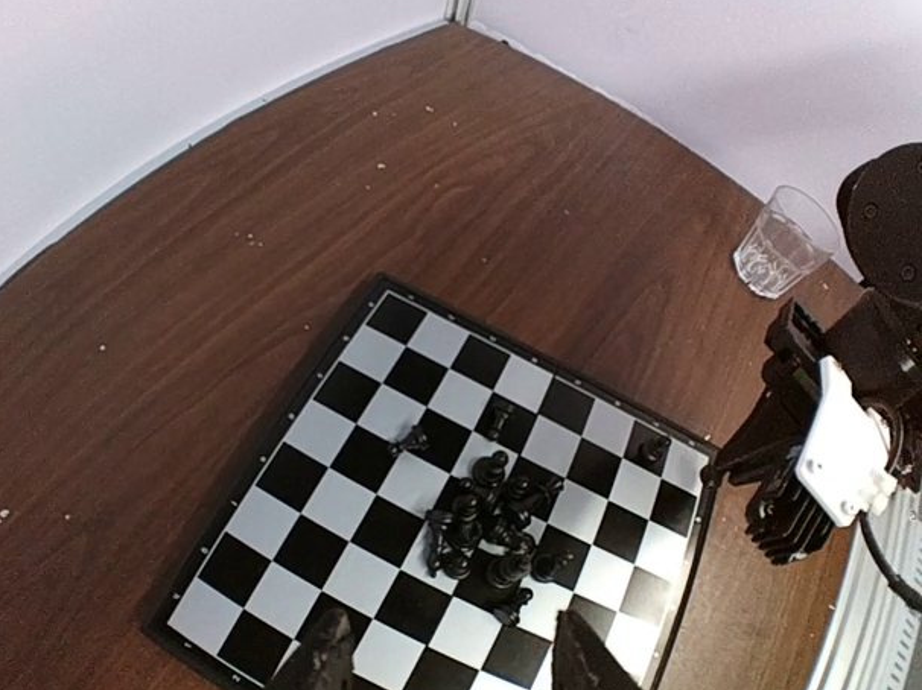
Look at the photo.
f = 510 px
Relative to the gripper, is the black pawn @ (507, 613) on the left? no
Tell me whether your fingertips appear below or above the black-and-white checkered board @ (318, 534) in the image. below
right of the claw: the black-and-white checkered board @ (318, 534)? no
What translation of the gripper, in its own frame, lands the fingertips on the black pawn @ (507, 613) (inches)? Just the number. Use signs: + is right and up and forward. (1.1, -5.3, 4.5)
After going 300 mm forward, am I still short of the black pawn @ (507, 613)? no
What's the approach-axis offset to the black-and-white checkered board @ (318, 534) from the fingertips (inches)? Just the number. 5.6
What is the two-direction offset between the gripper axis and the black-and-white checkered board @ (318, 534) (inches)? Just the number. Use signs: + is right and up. (-2.9, -4.2)
